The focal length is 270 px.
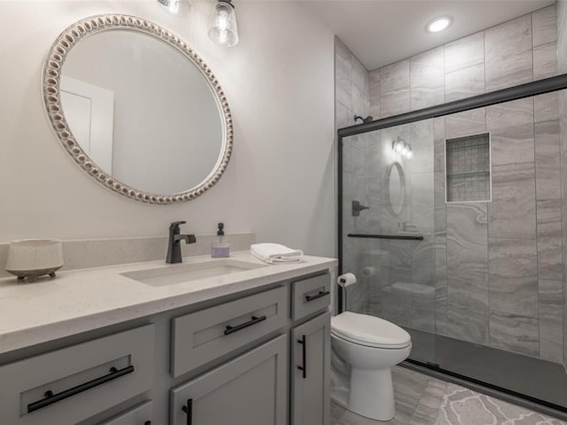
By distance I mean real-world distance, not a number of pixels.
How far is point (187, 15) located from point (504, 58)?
8.30 feet

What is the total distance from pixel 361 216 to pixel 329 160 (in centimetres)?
56

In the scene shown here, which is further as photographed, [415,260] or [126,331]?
[415,260]

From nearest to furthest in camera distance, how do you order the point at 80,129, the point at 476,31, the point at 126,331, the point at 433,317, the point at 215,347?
the point at 126,331 → the point at 215,347 → the point at 80,129 → the point at 433,317 → the point at 476,31

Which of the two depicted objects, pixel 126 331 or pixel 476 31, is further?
pixel 476 31

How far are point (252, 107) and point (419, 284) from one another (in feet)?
5.68

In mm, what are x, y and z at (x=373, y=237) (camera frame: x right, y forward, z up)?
(753, 2249, -210)

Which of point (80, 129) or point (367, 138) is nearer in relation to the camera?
point (80, 129)

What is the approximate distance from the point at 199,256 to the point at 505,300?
247 centimetres

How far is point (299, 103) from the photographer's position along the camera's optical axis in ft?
6.53

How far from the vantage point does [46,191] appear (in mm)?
947

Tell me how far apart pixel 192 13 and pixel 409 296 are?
2.27 metres

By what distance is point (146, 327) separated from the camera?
2.12 feet

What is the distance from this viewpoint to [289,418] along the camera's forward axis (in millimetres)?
1056

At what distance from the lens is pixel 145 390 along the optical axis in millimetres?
644

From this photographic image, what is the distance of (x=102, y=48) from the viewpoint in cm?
108

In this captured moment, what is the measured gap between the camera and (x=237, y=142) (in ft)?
5.06

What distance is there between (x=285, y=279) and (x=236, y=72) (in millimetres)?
1188

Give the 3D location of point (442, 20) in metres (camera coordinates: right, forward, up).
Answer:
(1.32, 2.22, 1.59)

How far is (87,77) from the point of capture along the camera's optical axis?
1.05 meters

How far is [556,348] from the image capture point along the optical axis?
2.02 m

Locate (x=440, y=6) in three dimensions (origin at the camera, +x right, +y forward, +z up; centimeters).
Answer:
(121, 207, 159)

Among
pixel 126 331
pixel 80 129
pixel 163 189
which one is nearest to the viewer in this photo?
pixel 126 331
